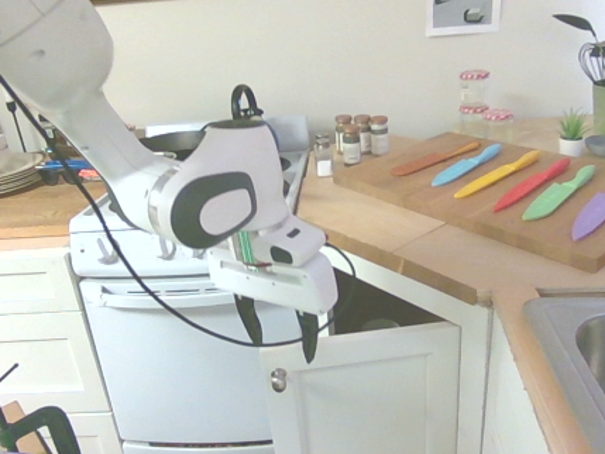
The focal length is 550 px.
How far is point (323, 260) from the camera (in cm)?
71.1
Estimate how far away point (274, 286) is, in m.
0.746
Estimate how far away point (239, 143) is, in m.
0.647
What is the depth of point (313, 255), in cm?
69.8
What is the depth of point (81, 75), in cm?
48.8
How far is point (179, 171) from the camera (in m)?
0.632
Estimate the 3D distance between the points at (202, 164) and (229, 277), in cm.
21.9
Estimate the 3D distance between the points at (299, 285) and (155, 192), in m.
0.219
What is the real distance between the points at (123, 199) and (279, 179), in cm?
19.2
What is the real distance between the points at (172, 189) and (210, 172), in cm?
4.6
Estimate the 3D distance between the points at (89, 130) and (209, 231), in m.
0.174
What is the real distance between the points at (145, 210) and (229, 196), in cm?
10.2
